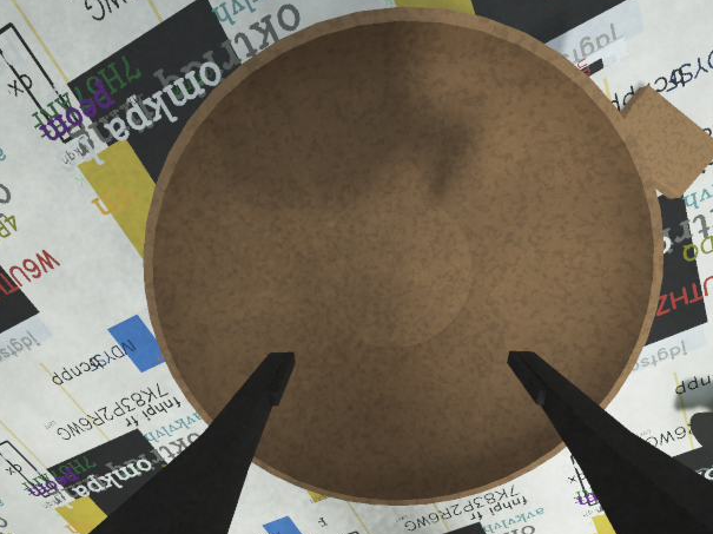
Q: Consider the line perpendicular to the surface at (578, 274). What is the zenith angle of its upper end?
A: ~55 deg
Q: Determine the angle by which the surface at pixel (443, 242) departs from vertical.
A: ~90 deg
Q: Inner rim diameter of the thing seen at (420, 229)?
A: ~242 millimetres
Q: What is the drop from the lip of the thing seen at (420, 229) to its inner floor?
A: ~75 millimetres
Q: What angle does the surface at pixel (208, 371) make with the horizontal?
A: ~67 deg
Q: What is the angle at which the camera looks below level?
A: ~77 deg
